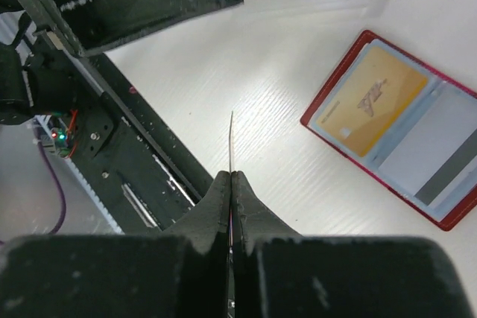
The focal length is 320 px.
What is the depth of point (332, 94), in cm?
29.6
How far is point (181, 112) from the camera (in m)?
0.383
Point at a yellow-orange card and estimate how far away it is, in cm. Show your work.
Pixel: (383, 83)
Opposite edges: (337, 140), (401, 59)
Size in the image = √((401 − 337)² + (140 − 59)²) = 103 px
Physical size ≈ 8.7 cm
Depth = focal length × physical size / size in the image = 320 × 8.7 / 103 = 27.0 cm
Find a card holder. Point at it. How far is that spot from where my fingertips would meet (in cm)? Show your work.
Where the fingertips would meet: at (230, 176), depth ≈ 15.0 cm
Card holder: at (438, 143), depth ≈ 26.1 cm
Ahead = object depth − fingertip depth = 26.1 − 15.0 = 11.1 cm
Right of the fingertips ≈ 16.9 cm
Down from the fingertips ≈ -1.4 cm
Total distance = √(ahead² + right² + down²) = √(11.1² + 16.9² + (-1.4)²) = 20.3 cm
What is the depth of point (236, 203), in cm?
10.1
